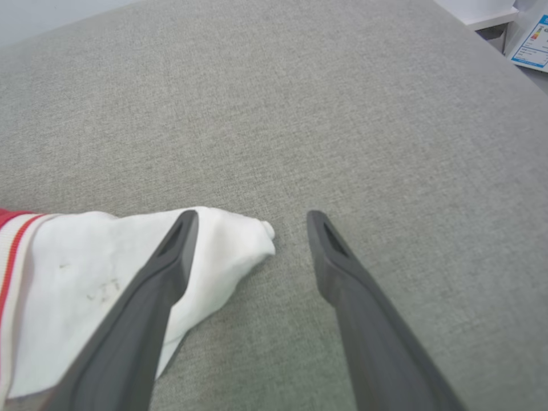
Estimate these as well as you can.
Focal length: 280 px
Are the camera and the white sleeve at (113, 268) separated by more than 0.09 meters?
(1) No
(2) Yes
(2) Yes

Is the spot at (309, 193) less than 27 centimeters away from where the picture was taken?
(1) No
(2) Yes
(2) Yes

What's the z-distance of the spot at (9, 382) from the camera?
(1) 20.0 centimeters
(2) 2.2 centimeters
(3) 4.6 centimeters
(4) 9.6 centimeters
(4) 9.6 centimeters

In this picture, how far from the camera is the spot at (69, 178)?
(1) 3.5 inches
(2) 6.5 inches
(2) 6.5 inches

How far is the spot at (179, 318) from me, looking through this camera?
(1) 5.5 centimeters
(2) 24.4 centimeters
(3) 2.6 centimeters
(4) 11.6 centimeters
(4) 11.6 centimeters

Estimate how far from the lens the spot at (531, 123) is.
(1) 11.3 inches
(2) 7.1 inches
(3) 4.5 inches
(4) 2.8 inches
(2) 7.1 inches

